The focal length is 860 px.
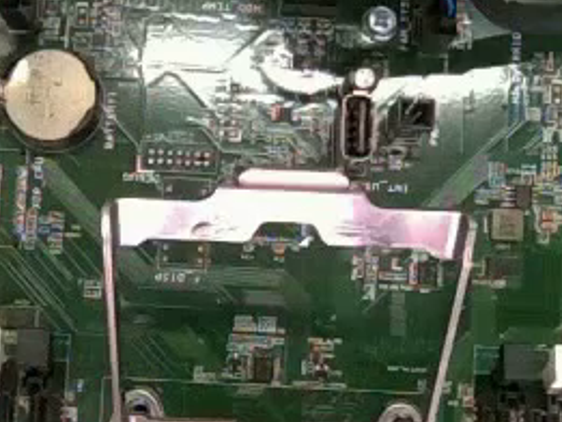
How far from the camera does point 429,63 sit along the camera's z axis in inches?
8.19

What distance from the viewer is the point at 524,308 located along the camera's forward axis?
20.1 centimetres

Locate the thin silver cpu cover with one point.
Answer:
(287,201)

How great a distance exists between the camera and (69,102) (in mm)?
204

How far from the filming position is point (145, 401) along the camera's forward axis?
0.178 metres

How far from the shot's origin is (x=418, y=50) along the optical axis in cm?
20.9

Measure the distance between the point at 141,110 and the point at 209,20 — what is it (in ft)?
0.091

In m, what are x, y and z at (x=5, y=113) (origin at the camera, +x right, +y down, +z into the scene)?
(-0.066, -0.023, 0.202)

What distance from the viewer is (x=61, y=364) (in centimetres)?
19.4

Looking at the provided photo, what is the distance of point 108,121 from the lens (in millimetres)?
207

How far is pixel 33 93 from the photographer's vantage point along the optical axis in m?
0.204

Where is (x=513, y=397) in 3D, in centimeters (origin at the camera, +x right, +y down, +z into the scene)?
(4.9, 4.0, 18.2)

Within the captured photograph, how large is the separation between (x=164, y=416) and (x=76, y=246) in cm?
4.6
